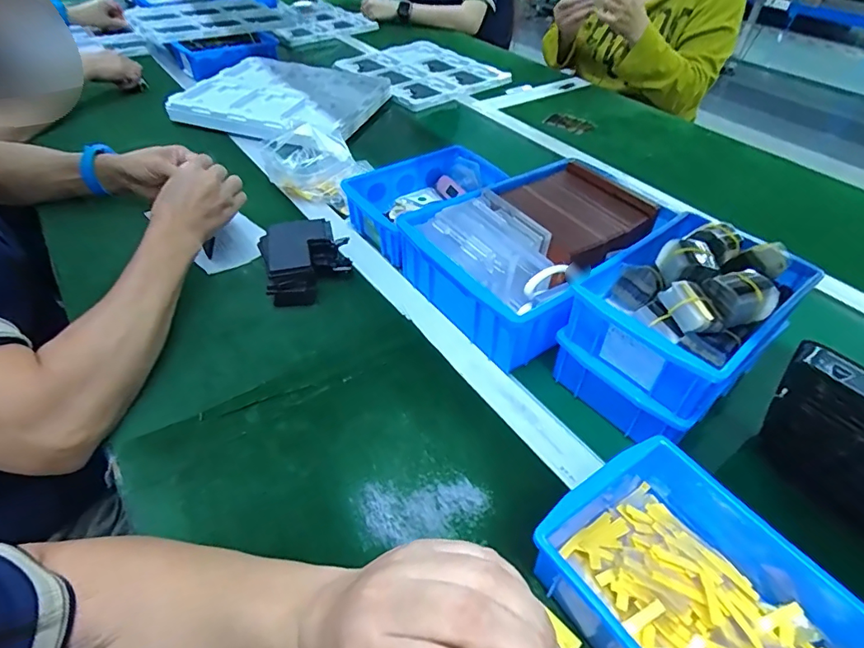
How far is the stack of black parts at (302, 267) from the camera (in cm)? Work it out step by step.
Edge pixels: (264, 263), (351, 263)
Actual size ~ 9.9 cm
Size in pixels = 351 - 264 = 87 px
Focal length ~ 490 px
Depth = focal length * actual size / size in pixels = 490 * 9.9 / 87 = 55.8 cm
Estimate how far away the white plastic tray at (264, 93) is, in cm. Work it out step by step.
Edge pixels: (170, 95), (364, 124)
Actual size ~ 37.3 cm
Size in pixels = sqrt((364 - 170)**2 + (124 - 95)**2) = 196 px
Depth = focal length * actual size / size in pixels = 490 * 37.3 / 196 = 93.2 cm
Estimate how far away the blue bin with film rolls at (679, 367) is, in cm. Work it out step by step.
Edge pixels: (591, 271), (749, 368)
Actual size ~ 16.4 cm
Size in pixels = sqrt((749 - 591)**2 + (368 - 271)**2) = 185 px
Depth = focal length * actual size / size in pixels = 490 * 16.4 / 185 = 43.4 cm
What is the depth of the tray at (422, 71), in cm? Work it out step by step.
Edge pixels: (333, 64), (511, 80)
Actual size ~ 40.2 cm
Size in pixels = sqrt((511 - 333)**2 + (80 - 64)**2) = 179 px
Depth = focal length * actual size / size in pixels = 490 * 40.2 / 179 = 110.0 cm
